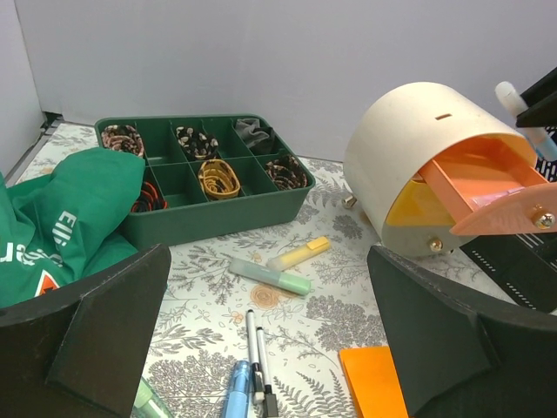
If the cream round organizer near 410,147 were pushed to the right in the image, would it end up nearer the photo's centre?
=> no
In the camera's view, which way, left or right, should the yellow highlighter near 298,254 be pushed to move it away from the gripper?
=> right
Looking through the wrist camera, on which side of the gripper would you not find the yellow highlighter near 298,254: right or left?
=> left
